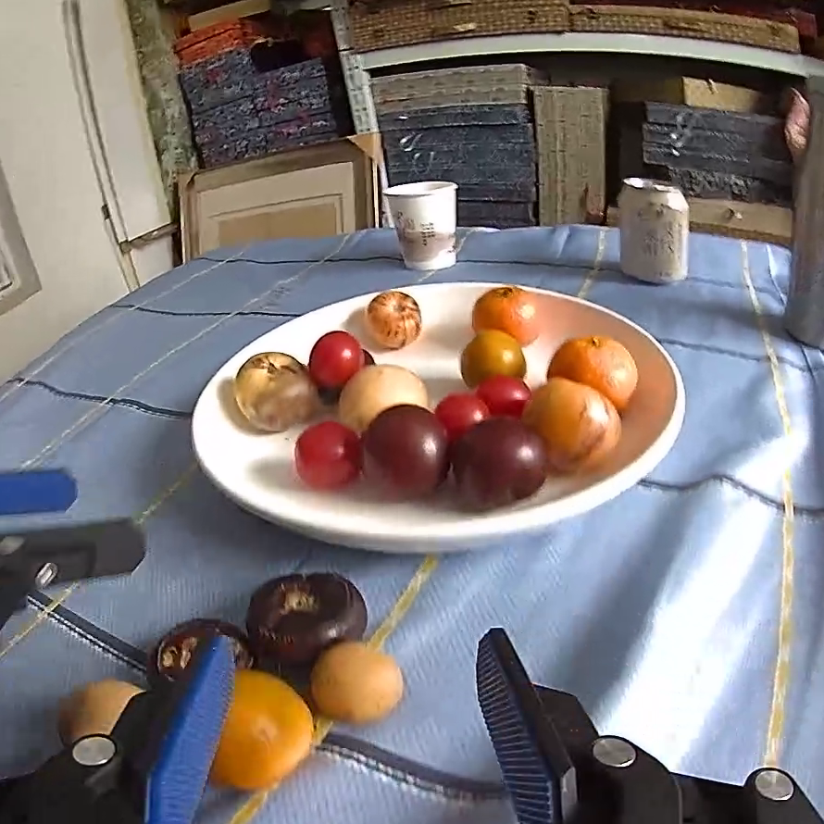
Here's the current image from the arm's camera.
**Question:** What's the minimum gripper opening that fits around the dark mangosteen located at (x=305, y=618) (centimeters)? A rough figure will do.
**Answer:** 4 cm.

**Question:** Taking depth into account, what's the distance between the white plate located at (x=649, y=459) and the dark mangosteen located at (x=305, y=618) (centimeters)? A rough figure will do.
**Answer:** 14 cm.

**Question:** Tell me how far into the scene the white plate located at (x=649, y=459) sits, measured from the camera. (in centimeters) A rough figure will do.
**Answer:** 20 cm.

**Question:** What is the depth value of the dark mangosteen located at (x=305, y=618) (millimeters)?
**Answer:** 193 mm.

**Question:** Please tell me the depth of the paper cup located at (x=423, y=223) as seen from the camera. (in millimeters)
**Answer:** 505 mm.

